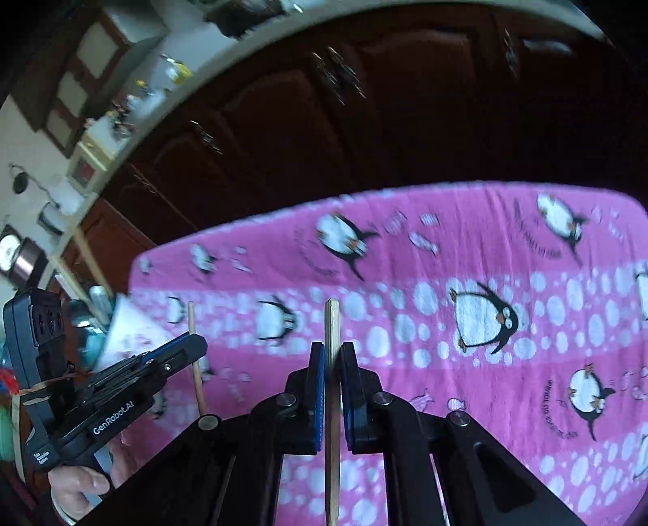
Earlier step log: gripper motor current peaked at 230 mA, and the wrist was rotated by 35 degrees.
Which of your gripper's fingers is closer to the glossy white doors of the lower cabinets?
The lower cabinet doors aren't white; they are dark brown.
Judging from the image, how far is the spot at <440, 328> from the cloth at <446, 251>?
58 mm
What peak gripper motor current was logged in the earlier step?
230 mA
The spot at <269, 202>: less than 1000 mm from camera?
yes
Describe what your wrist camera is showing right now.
A black two-fingered gripper holds a thin wooden stick in front of a pink cloth printed with penguins, with another gripper and a hand at the left and kitchen cabinets behind.
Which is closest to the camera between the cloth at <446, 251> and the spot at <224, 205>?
the cloth at <446, 251>
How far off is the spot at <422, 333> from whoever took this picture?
177 mm
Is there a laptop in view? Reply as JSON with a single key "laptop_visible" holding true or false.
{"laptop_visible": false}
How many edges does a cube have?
A cube has 12 edges.
